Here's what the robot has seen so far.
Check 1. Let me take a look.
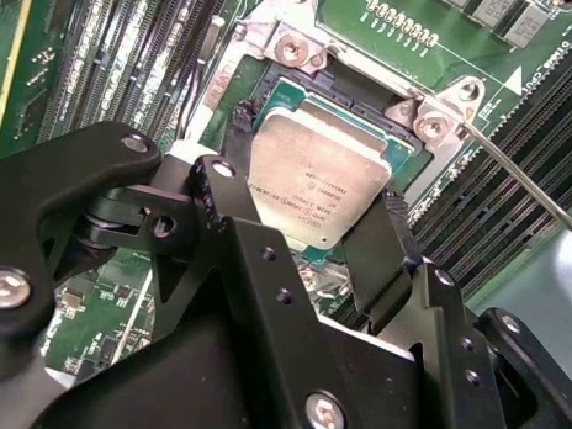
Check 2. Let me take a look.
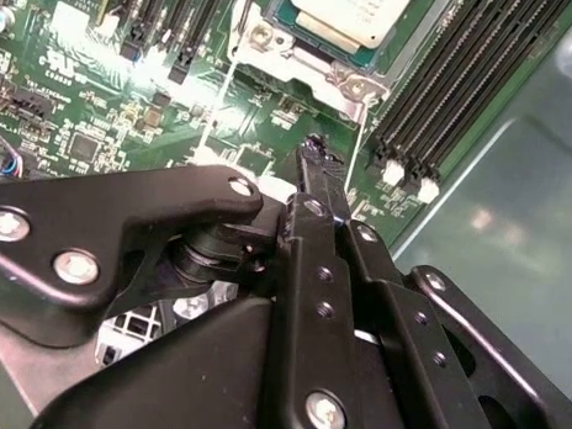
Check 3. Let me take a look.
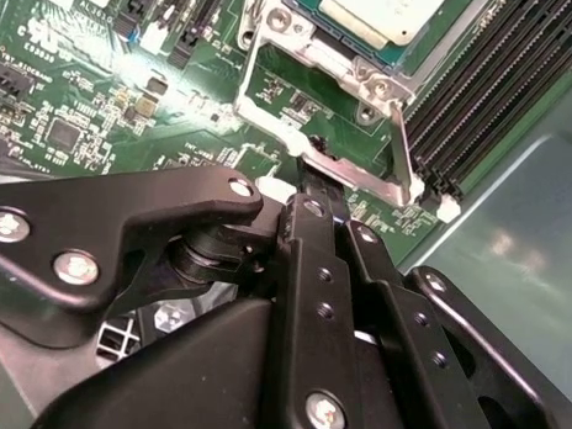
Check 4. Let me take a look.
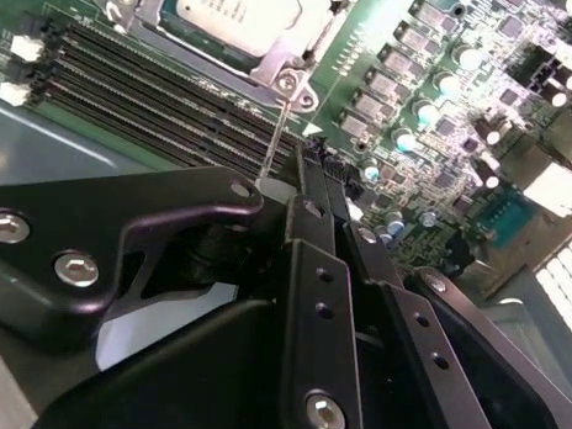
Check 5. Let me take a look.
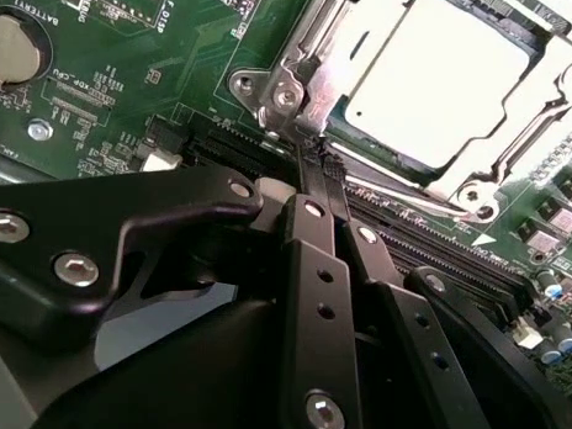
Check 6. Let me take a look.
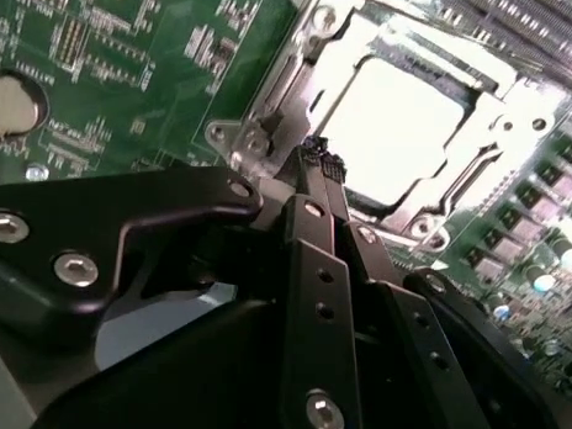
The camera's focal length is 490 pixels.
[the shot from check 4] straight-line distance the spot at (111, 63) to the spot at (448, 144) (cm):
14.8
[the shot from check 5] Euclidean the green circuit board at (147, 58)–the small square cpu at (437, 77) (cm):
8.5
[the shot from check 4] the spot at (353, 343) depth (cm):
8.0
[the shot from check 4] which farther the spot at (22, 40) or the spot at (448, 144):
spot at (448, 144)
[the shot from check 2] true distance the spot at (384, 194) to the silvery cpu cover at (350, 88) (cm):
6.3
